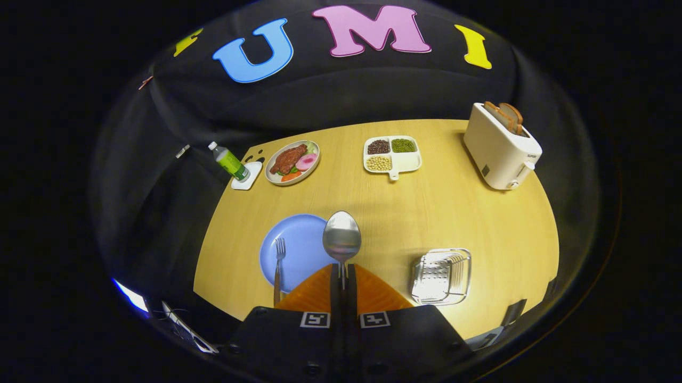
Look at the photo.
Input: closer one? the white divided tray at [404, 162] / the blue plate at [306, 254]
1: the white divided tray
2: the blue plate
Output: 2
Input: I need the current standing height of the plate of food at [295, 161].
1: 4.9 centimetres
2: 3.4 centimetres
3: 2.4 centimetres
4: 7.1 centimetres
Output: 2
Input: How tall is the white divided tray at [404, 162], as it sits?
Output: 1.9 centimetres
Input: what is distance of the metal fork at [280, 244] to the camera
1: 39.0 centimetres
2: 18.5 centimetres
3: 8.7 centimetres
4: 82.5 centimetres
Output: 1
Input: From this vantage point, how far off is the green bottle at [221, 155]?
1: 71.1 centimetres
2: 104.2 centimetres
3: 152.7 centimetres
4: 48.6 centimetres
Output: 4
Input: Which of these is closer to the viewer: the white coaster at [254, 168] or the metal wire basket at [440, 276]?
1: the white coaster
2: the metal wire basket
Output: 2
